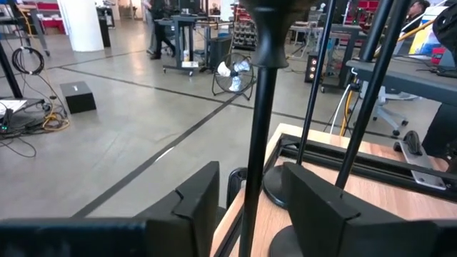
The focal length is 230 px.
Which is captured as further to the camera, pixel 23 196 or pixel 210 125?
pixel 210 125

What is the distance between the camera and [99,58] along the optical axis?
4779 millimetres

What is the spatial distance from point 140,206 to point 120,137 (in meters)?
0.962

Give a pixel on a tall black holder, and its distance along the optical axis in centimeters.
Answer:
(260, 144), 9.1 centimeters

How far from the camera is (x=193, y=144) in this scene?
2.179 metres

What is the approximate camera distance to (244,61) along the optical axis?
3185 millimetres

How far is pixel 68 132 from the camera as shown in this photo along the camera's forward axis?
2.224 meters

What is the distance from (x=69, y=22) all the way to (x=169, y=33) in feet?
6.828

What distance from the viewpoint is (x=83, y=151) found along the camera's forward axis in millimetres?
1992

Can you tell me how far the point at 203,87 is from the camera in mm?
3564

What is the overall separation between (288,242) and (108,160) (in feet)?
6.618

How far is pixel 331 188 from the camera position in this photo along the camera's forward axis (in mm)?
77

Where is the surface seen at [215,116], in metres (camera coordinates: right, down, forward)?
(-0.169, -0.162, 2.695)

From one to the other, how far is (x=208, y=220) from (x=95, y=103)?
3.274 m

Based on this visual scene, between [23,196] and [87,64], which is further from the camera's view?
[87,64]

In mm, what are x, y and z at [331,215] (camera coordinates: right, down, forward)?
(28, 24, 65)

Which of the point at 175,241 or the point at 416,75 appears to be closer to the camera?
the point at 175,241

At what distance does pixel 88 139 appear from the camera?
215.5 centimetres
